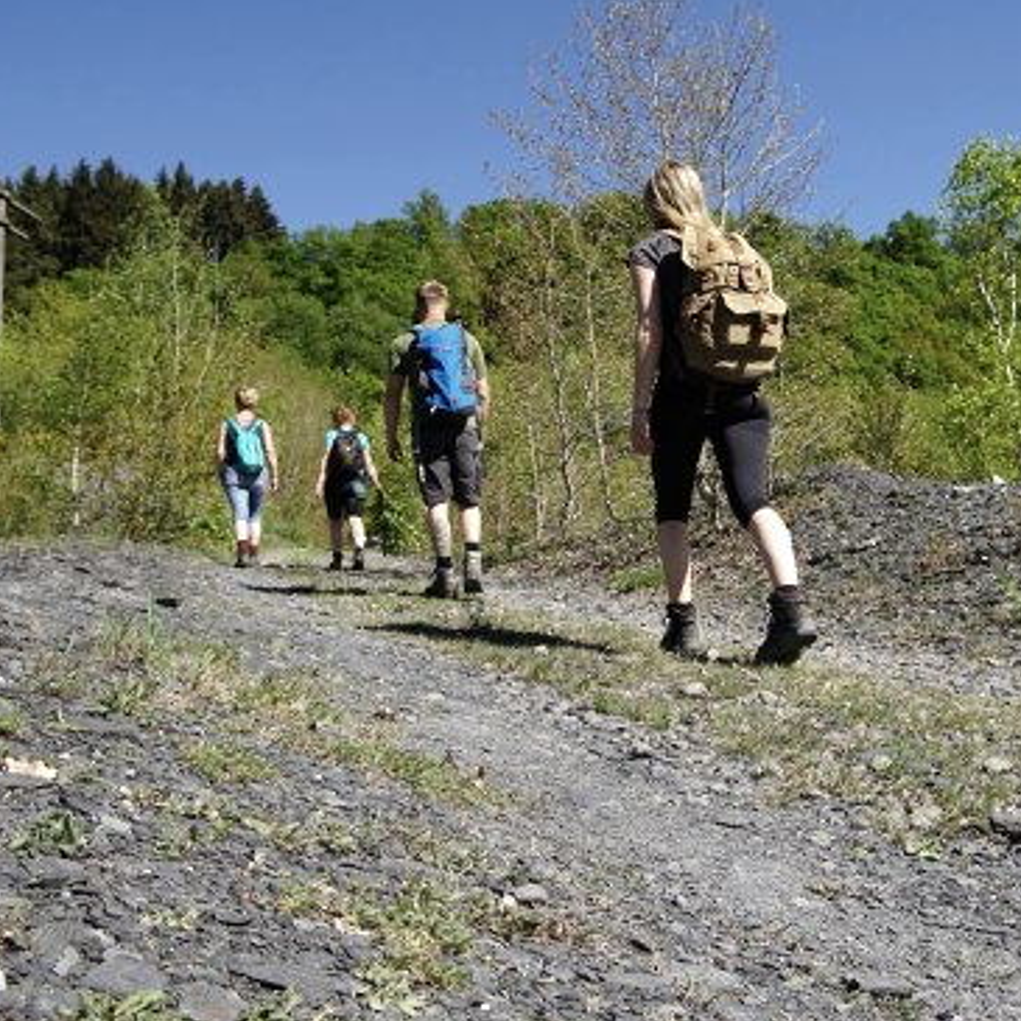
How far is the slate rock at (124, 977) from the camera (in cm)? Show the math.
Edges: (91, 967), (165, 988)
Actual size ≈ 11.1 cm
Size in pixels = √((165 − 91)² + (988 − 967)²) = 77 px
Focal length ≈ 1250 px
Distance from the camera = focal length × actual size ÷ size in pixels = 1250 × 11.1 ÷ 77 = 180.2 cm
